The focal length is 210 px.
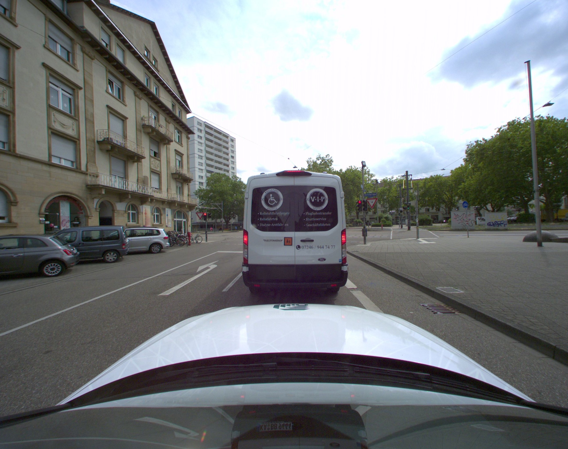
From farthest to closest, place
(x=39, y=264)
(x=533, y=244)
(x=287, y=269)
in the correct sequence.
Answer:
(x=533, y=244), (x=39, y=264), (x=287, y=269)

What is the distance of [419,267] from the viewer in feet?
21.0

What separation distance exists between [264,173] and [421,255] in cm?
736

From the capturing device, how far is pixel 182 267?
339 inches

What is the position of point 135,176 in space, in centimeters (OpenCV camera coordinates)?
(-1463, -441, 2033)

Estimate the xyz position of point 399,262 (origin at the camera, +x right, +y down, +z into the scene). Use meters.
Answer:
(3.82, 1.33, 7.27)

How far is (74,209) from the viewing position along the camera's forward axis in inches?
631

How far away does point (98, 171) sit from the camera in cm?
1648

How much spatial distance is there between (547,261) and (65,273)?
1610 centimetres

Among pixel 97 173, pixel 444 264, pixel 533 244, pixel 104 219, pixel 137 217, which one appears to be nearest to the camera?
pixel 444 264

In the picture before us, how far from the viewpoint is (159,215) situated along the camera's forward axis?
2407 centimetres

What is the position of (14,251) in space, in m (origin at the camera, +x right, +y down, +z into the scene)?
(-9.20, 0.93, 7.14)

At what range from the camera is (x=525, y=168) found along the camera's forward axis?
38976 mm

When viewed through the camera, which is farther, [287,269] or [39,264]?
[39,264]

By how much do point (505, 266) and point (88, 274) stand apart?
1392 centimetres

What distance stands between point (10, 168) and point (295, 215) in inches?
652

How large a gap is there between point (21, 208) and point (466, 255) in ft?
70.6

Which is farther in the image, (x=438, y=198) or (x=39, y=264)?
(x=438, y=198)

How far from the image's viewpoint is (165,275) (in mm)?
7048

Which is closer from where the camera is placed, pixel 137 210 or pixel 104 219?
pixel 104 219

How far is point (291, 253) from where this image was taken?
3.87m

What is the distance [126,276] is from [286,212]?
683 centimetres

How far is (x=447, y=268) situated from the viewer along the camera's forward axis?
19.9 feet
